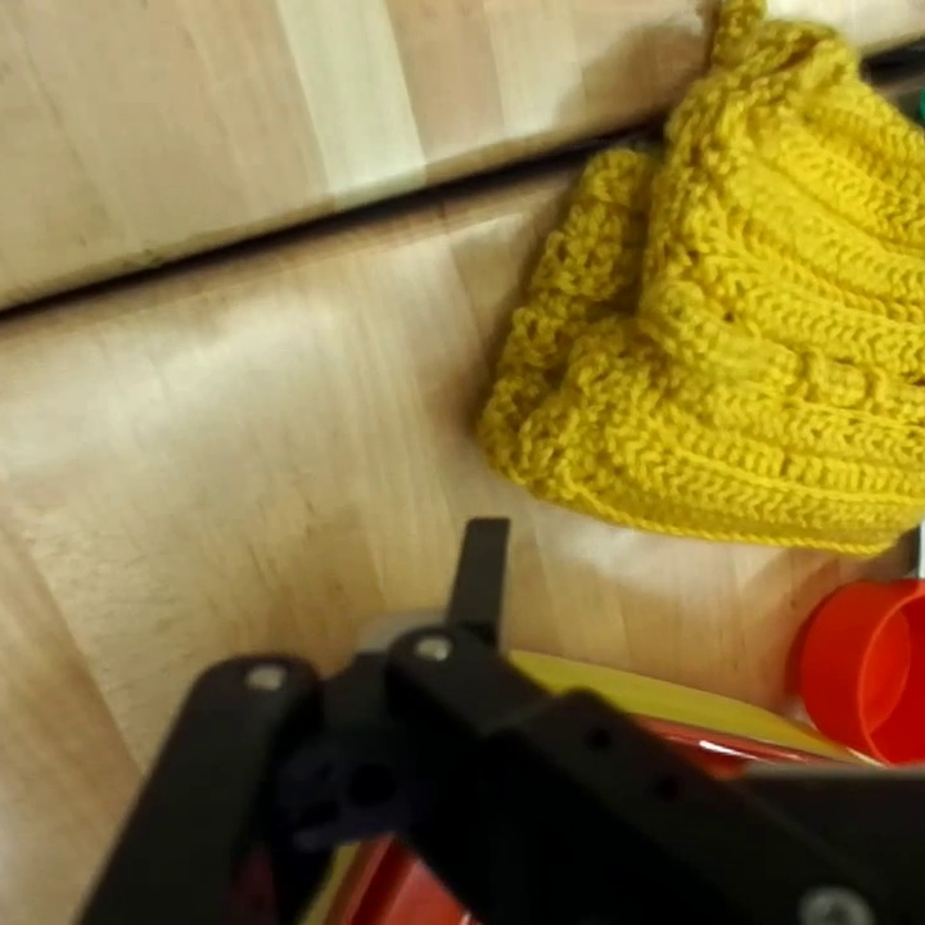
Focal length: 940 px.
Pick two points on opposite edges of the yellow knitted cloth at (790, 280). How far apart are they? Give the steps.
True size ≈ 15.2 cm
Endpoints: (676, 533), (875, 93)
Size in pixels = √((875 − 676)² + (533 − 93)²) = 483 px
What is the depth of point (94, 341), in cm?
22.7
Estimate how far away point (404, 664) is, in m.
0.11
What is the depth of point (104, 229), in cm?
22.1
